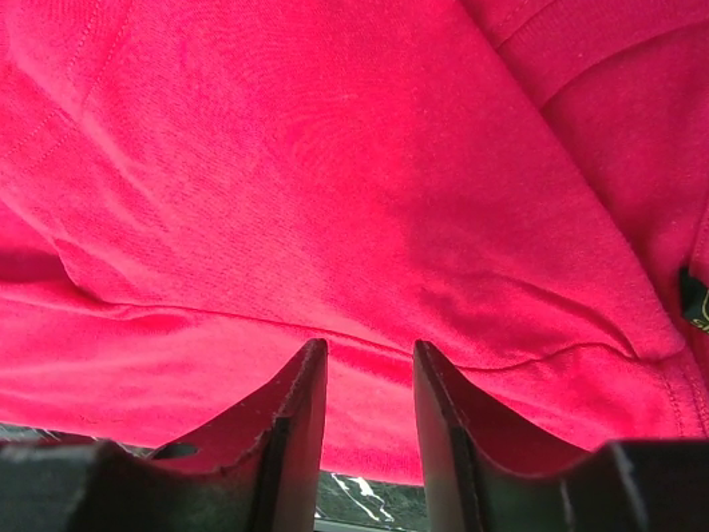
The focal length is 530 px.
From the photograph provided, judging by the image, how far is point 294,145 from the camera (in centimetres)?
14.5

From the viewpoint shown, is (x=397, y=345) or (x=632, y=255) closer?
(x=632, y=255)

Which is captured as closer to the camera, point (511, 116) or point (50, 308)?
point (511, 116)

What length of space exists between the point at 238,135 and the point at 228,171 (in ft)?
0.045

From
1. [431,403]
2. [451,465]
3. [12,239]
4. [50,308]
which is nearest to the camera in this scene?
[451,465]

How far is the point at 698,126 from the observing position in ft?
0.357

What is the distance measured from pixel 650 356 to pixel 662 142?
60mm

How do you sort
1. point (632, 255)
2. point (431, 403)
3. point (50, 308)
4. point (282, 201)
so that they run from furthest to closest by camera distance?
1. point (50, 308)
2. point (282, 201)
3. point (632, 255)
4. point (431, 403)

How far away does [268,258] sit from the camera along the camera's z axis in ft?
0.568

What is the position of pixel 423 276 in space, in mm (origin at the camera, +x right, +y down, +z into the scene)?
(20, 3, 154)

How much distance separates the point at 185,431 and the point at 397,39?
0.759ft

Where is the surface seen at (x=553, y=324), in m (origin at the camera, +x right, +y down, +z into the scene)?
(0.057, 0.017, 0.149)

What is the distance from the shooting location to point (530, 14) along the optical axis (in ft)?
0.355

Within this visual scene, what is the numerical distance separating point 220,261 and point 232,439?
11.1cm

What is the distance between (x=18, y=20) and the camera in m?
0.152

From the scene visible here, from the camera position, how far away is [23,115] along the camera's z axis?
173mm

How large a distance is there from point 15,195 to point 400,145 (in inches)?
5.78

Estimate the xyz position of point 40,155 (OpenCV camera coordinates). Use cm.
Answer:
(-10.6, -3.7, 18.0)

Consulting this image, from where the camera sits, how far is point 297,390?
0.102 metres

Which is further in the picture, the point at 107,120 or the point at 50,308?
the point at 50,308

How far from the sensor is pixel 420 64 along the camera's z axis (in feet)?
0.399

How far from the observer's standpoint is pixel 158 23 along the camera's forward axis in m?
0.138
